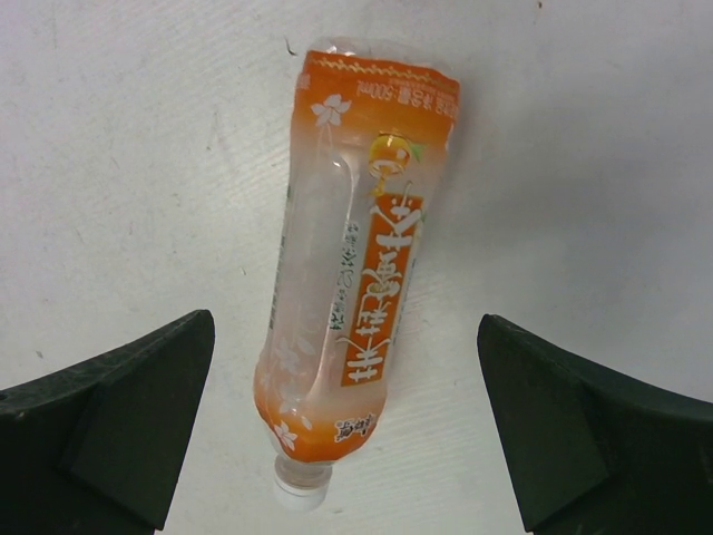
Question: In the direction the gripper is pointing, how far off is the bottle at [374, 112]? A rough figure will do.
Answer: 5 centimetres

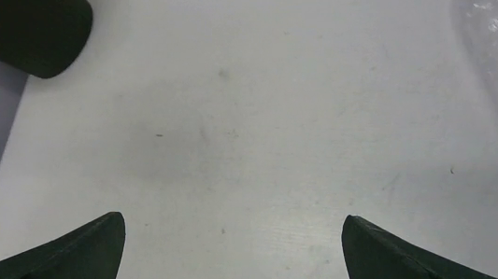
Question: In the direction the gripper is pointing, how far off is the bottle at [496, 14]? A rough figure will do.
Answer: 28 centimetres

